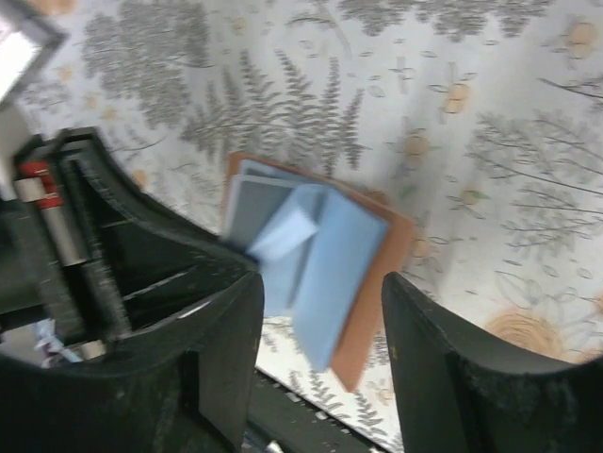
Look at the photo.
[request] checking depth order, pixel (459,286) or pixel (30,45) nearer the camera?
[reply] Pixel (30,45)
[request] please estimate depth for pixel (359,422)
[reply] Roughly 28.0 centimeters
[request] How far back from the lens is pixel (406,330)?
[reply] Roughly 9.9 centimeters
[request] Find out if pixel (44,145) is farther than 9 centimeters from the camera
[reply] Yes
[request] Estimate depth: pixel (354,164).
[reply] Roughly 25.8 centimeters
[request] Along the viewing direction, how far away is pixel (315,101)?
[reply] Roughly 26.7 centimeters
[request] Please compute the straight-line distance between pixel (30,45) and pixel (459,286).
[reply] Roughly 22.9 centimeters
